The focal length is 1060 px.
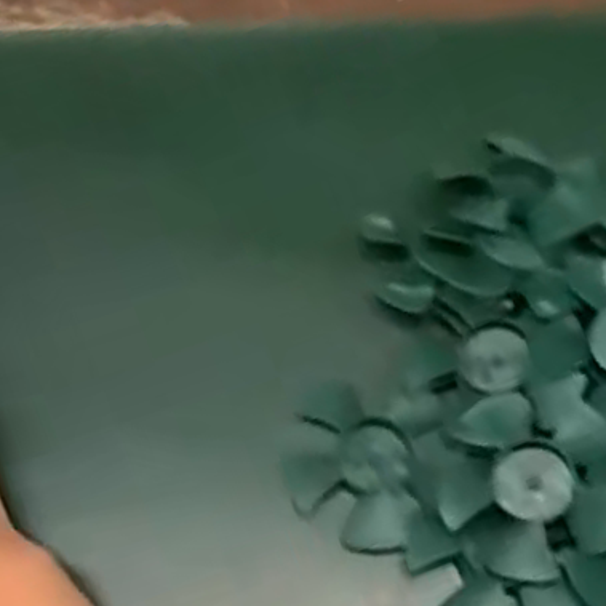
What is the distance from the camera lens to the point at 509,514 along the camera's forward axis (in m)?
0.410

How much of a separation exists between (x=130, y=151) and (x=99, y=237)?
0.044m

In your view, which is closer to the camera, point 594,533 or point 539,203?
point 594,533

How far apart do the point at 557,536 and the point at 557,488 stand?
0.063 ft

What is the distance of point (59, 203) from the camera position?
51.9cm

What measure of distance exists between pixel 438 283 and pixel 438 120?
0.098m

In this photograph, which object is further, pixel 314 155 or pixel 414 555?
pixel 314 155

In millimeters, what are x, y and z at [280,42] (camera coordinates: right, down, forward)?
(-10, -125, 511)

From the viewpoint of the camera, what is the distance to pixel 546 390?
1.377 feet

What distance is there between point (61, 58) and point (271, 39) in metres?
0.100

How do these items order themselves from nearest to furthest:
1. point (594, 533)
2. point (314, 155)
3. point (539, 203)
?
1. point (594, 533)
2. point (539, 203)
3. point (314, 155)

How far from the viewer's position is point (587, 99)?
1.646ft

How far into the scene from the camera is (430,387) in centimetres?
43.8

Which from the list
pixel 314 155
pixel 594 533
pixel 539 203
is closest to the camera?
pixel 594 533

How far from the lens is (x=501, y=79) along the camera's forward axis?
0.500m

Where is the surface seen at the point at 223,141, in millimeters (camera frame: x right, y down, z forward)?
(-38, -79, 519)

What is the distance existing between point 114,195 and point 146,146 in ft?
0.094

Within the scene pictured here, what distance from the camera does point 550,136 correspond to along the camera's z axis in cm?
50.5

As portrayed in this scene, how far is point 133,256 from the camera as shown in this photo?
52.4cm

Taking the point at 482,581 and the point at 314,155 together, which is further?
the point at 314,155

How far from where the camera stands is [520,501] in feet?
1.345

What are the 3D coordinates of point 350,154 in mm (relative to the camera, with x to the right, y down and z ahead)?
(23, -72, 511)
